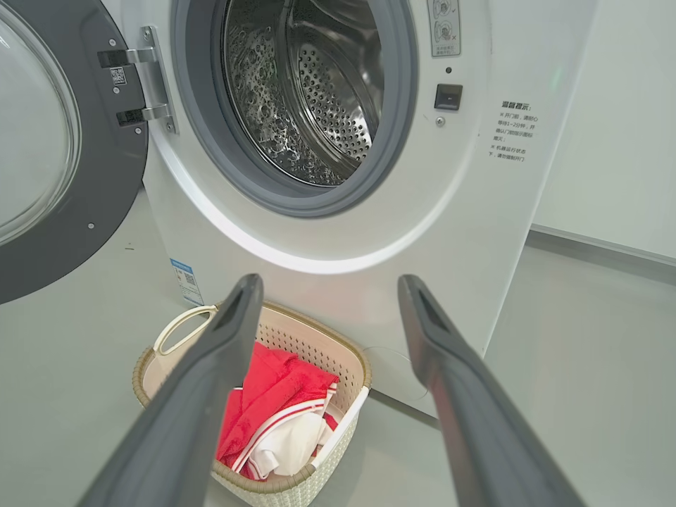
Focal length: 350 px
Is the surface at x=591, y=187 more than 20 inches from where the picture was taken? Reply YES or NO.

YES

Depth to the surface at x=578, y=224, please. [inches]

33.8

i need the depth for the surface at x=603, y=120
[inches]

29.6

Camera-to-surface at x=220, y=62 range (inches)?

19.0

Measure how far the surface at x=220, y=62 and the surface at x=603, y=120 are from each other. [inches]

29.9

